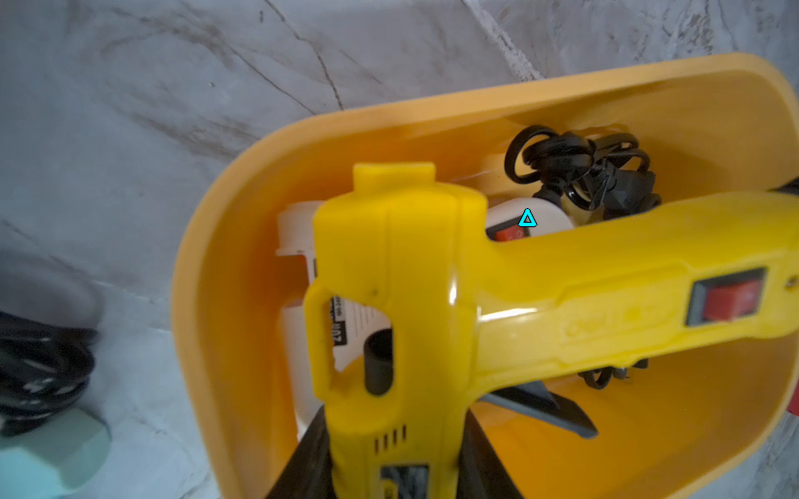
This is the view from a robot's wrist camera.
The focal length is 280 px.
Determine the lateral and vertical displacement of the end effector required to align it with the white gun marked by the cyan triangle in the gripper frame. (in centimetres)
Move 4.8 cm right and 5.5 cm up.
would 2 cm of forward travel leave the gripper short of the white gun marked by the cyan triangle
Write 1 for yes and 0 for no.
1
